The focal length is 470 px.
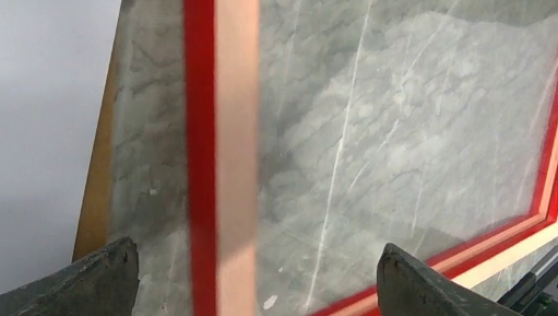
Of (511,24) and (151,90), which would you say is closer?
(151,90)

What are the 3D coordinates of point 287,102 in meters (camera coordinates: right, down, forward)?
(0.003, -0.022, 0.191)

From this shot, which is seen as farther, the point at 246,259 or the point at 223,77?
the point at 246,259

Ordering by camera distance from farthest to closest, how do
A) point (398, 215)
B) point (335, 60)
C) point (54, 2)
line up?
point (398, 215) > point (335, 60) > point (54, 2)

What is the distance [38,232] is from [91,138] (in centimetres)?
3.2

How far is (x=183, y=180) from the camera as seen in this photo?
168mm

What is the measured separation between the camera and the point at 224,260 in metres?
0.168

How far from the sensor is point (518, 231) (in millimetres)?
371

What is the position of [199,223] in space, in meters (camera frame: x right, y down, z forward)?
(-0.029, 0.024, 0.169)

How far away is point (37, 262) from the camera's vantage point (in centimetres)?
13.8

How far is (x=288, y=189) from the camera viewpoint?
0.202 meters

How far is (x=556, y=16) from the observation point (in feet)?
1.096

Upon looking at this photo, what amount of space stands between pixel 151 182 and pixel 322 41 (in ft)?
0.296

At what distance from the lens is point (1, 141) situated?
12.5cm

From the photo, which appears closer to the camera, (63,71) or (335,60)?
(63,71)

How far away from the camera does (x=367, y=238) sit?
0.810 feet

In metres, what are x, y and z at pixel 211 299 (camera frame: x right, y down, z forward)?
(-0.025, 0.053, 0.172)

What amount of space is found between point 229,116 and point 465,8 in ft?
0.550

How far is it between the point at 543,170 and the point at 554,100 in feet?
0.185

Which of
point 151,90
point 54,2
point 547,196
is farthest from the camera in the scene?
point 547,196

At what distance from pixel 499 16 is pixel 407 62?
89mm

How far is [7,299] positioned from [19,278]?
0.050 m

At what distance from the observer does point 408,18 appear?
9.02 inches
